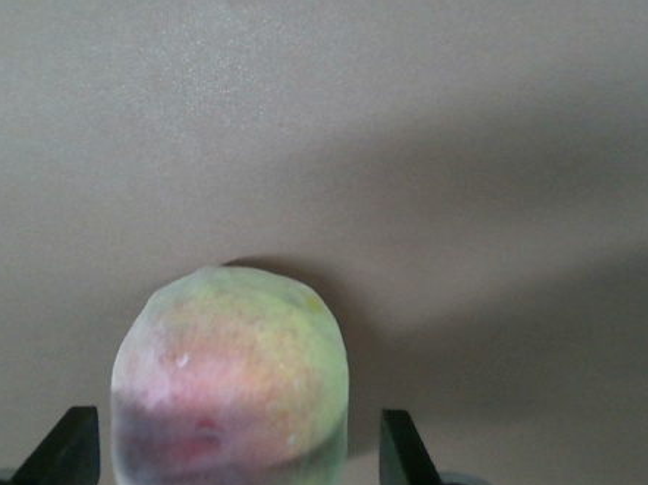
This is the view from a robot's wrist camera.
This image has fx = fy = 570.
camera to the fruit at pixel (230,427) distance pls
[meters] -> 0.143 meters.
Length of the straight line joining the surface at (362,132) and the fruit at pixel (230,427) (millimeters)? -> 99 millimeters.
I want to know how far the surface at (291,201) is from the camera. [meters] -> 0.193 meters.
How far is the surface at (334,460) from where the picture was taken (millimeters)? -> 158 millimeters.
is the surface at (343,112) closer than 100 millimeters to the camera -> No.
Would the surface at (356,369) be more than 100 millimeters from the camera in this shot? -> Yes.
